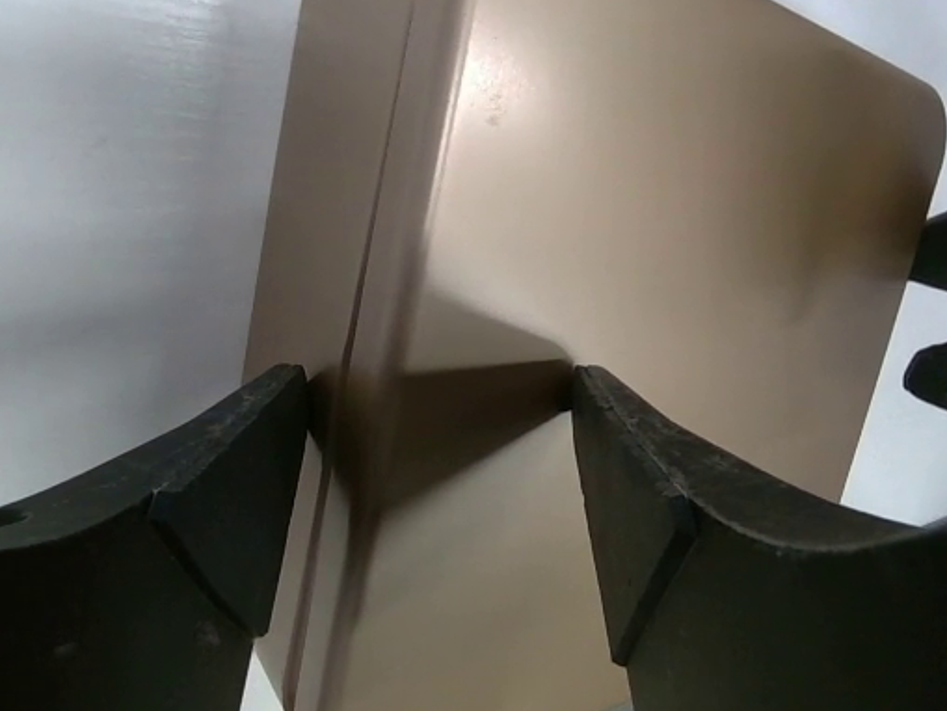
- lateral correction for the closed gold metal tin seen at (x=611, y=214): Right.
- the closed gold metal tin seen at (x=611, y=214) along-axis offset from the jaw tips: 2.2 cm.
